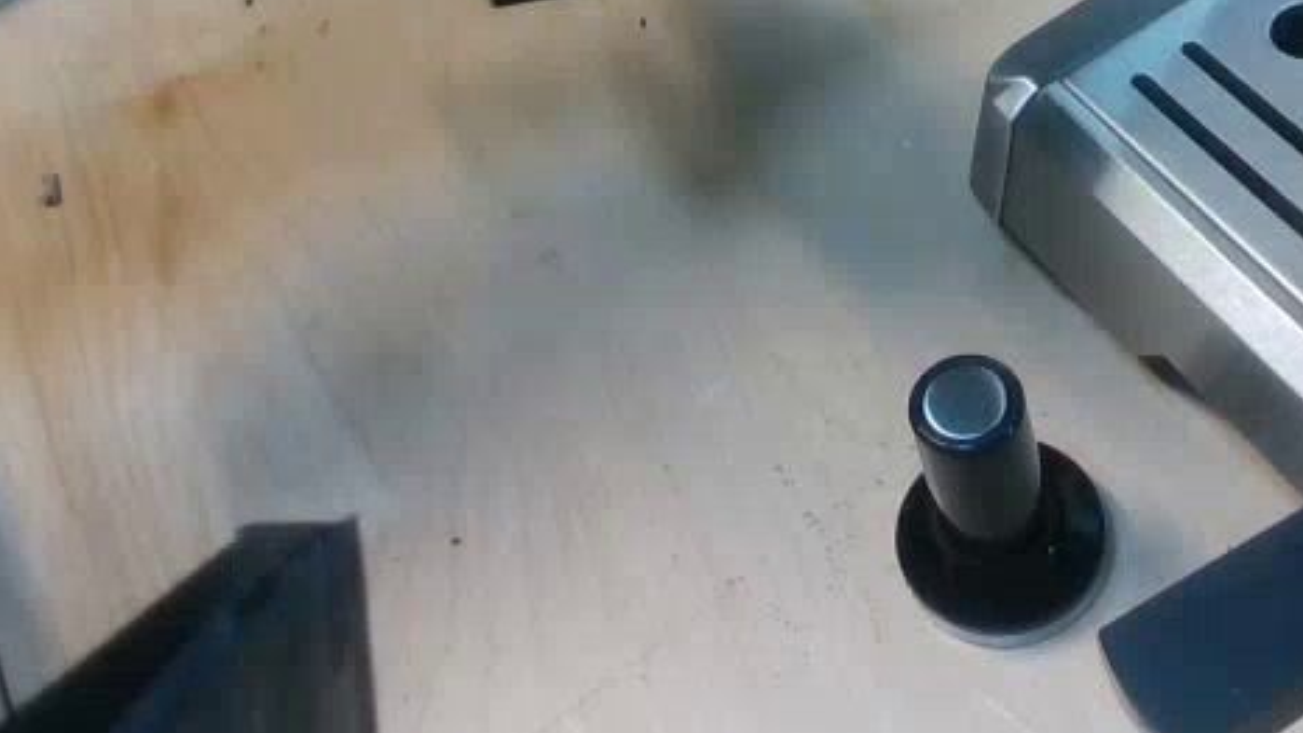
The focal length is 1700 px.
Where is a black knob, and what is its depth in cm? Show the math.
Pixel: (1002, 538)
Edge pixels: (902, 564), (1059, 452)
Apparent size = √((1059 - 902)² + (564 - 452)²) = 193 px
Real size ≈ 4.6 cm
Distance = focal length × real size / apparent size = 1700 × 4.6 / 193 = 40.5 cm
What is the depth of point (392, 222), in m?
0.514
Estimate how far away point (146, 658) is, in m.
0.085
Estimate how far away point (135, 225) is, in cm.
53.5
